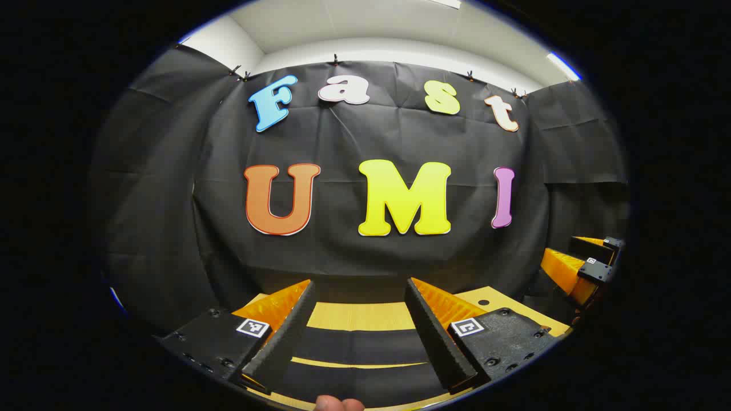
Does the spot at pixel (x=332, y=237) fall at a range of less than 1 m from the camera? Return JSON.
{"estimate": true}
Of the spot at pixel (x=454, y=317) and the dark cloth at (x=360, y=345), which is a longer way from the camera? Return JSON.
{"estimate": "dark cloth at (x=360, y=345)"}
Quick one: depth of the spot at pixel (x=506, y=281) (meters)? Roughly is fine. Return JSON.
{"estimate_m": 0.61}
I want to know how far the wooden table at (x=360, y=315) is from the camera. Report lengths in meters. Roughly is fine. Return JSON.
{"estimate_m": 0.55}
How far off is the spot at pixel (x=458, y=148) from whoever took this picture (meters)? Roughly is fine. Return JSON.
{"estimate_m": 0.57}
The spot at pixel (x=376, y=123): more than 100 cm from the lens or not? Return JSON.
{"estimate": false}
